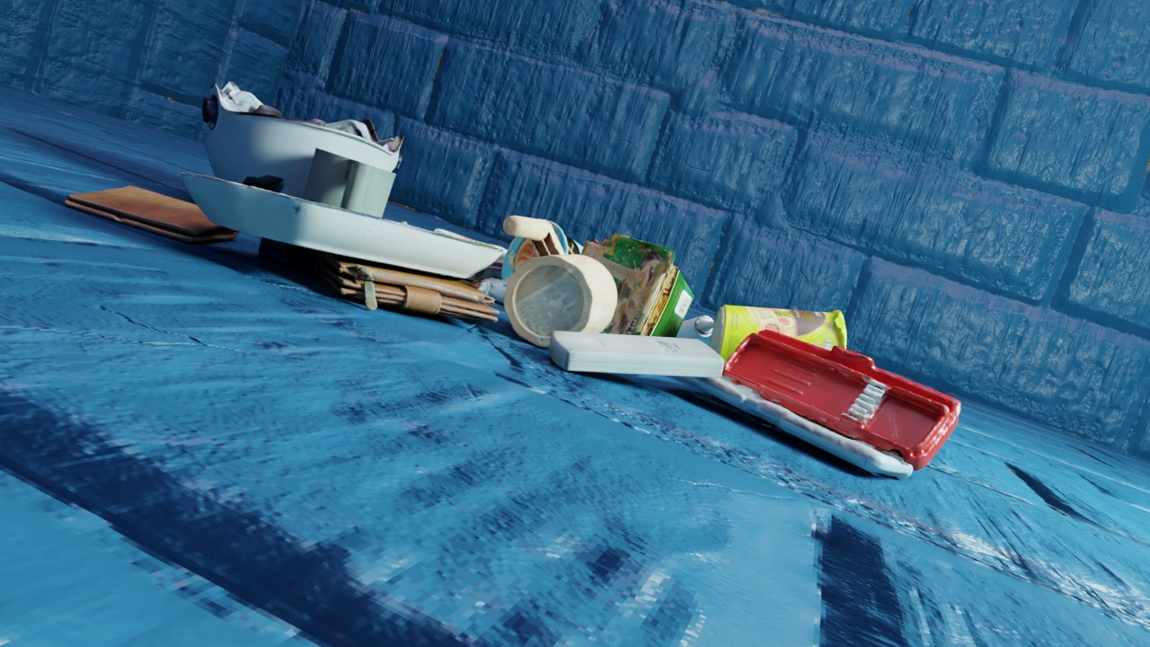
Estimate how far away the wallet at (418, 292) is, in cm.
67.1
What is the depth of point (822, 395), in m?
0.654
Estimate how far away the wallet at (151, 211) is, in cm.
68.5
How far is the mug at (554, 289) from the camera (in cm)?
74.3
